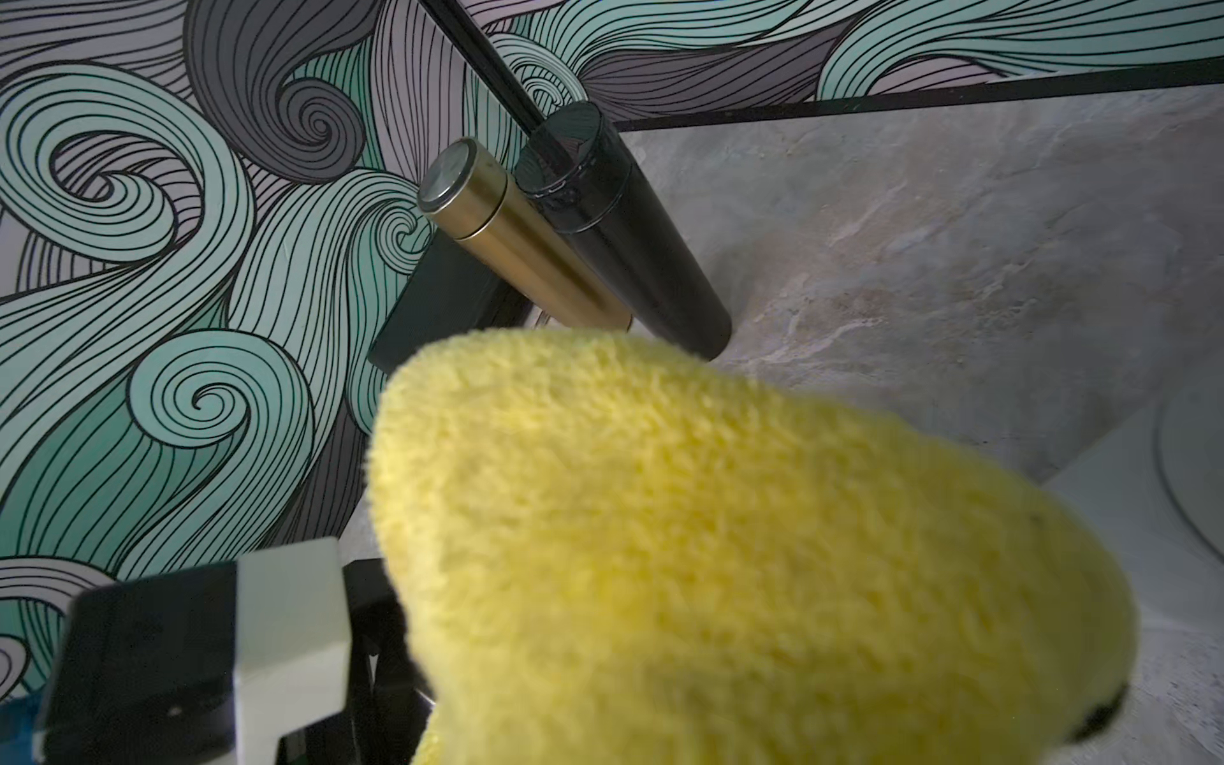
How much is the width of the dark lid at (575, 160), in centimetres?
roughly 5.7cm
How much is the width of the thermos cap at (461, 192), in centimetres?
roughly 5.8cm
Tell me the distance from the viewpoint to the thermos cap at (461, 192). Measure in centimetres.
roughly 29.5cm
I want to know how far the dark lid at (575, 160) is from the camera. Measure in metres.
roughly 0.228m
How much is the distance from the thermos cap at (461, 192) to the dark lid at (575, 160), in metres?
roughly 0.110m
